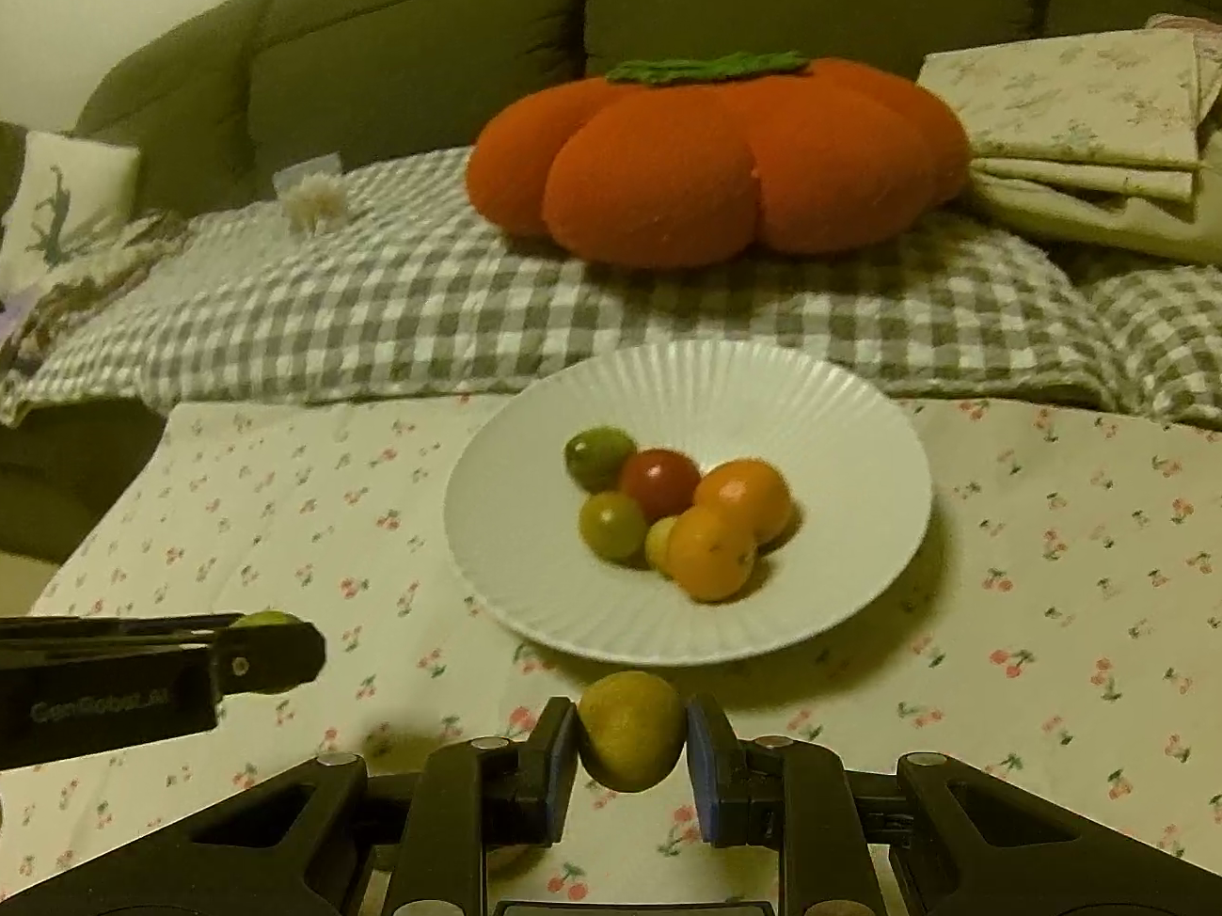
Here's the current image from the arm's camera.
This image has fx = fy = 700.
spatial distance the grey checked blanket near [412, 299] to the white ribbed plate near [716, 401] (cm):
23.0
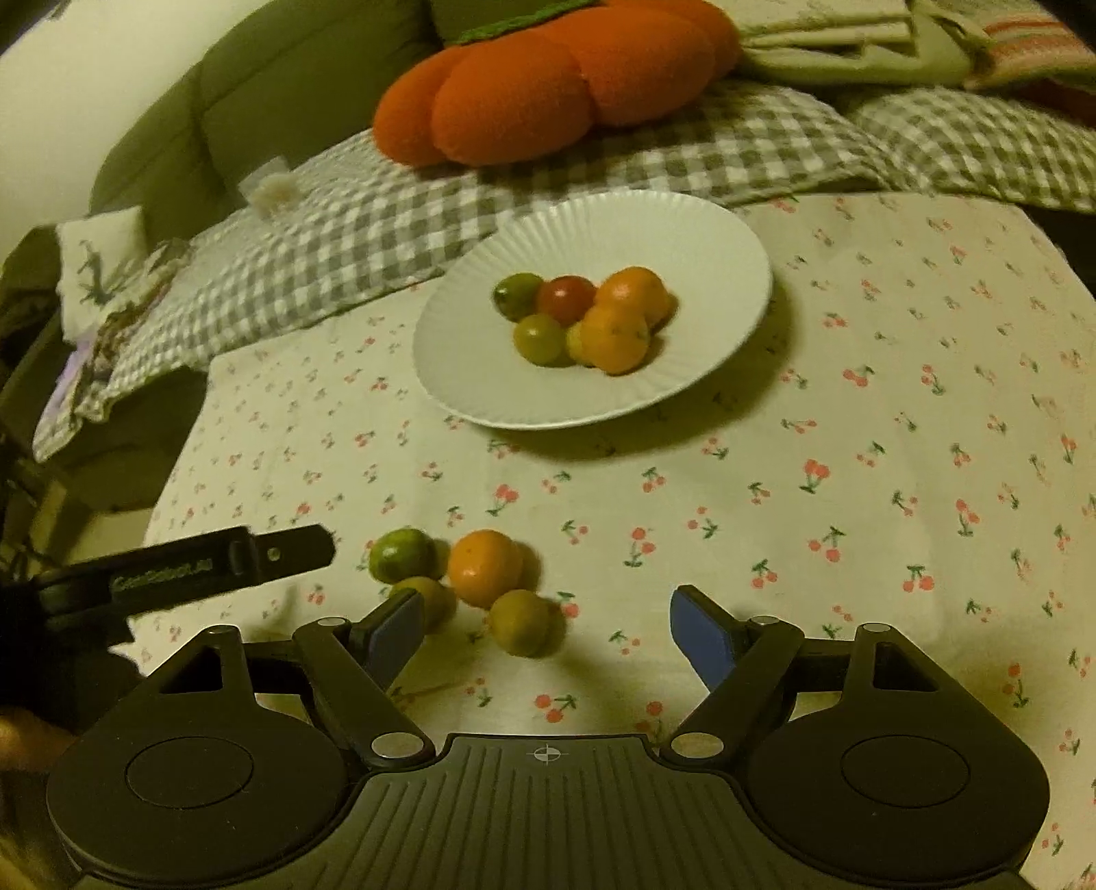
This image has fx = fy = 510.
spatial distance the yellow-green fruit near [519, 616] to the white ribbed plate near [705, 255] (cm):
22.6
